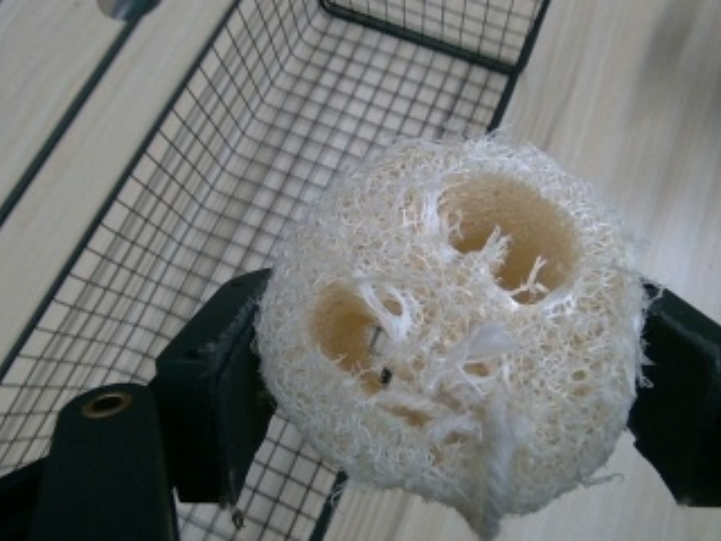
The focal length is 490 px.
the spot at pixel column 481, row 172 depth (from camera): 0.078 metres
the spot at pixel column 21, row 59 depth (from camera): 0.344 metres
the spot at pixel column 95, row 41 depth (from camera): 0.342 metres
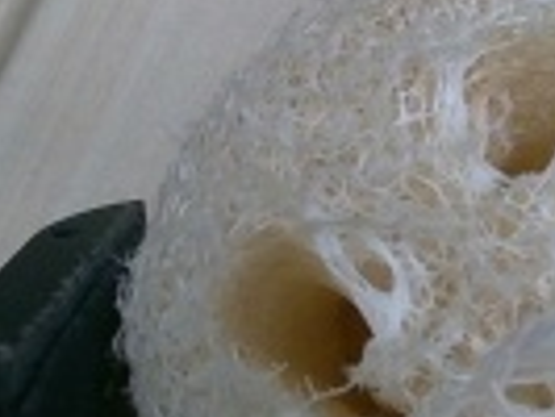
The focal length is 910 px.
the spot at pixel column 214, row 314 depth (from camera): 0.073 metres
the spot at pixel column 206, row 402 depth (from camera): 0.072 metres
the spot at pixel column 519, row 235 depth (from camera): 0.069 metres
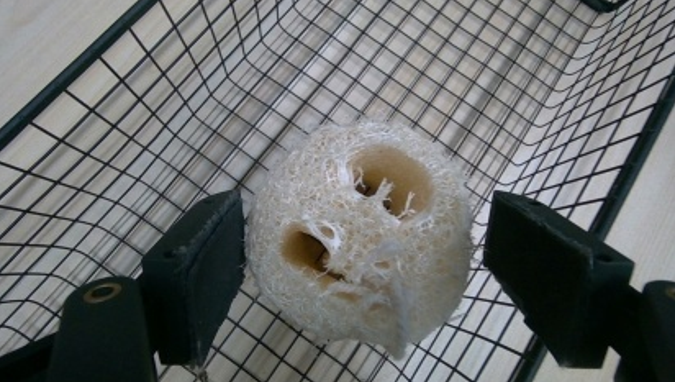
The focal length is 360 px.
the spot at pixel column 628, row 120 depth (from camera): 0.202 metres
the spot at pixel column 20, row 92 depth (from camera): 0.168 metres
the spot at pixel column 174, row 77 depth (from camera): 0.176 metres
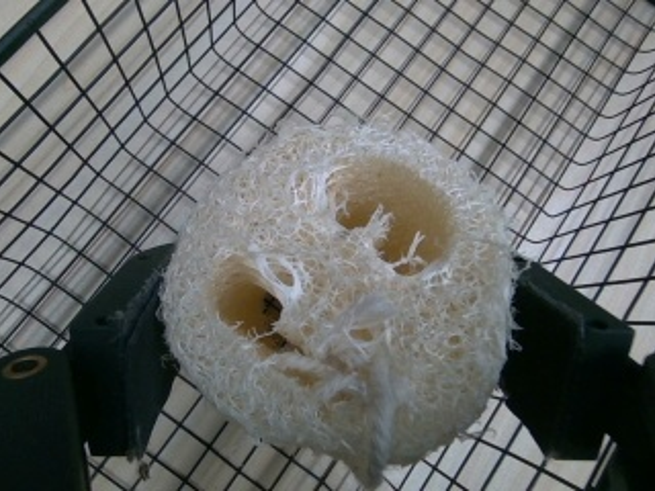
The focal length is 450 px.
the spot at pixel column 273, row 279 depth (from camera): 0.070 metres
the spot at pixel column 633, row 465 depth (from camera): 0.067 metres
the spot at pixel column 260, row 64 depth (from camera): 0.174 metres
